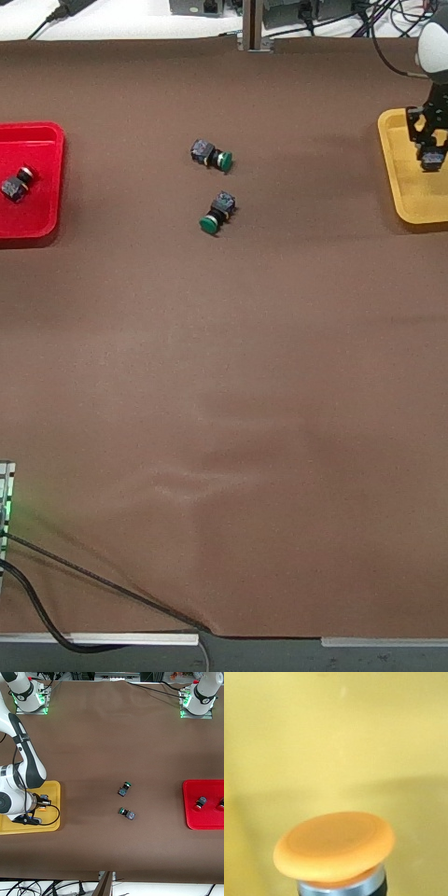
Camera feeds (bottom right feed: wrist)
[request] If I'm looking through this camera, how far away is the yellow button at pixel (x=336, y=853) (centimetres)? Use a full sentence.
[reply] The yellow button at pixel (x=336, y=853) sits 13.4 centimetres from the camera.
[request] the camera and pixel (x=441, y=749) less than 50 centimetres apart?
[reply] yes
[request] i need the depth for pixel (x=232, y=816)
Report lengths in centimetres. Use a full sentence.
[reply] The estimated depth of pixel (x=232, y=816) from the camera is 20.9 centimetres.
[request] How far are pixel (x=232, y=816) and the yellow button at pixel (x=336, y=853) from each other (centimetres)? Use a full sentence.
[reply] The distance from pixel (x=232, y=816) to the yellow button at pixel (x=336, y=853) is 9.1 centimetres.
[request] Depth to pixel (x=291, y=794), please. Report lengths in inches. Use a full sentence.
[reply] The distance from the camera to pixel (x=291, y=794) is 8.1 inches.
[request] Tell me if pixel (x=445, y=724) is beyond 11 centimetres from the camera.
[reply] yes
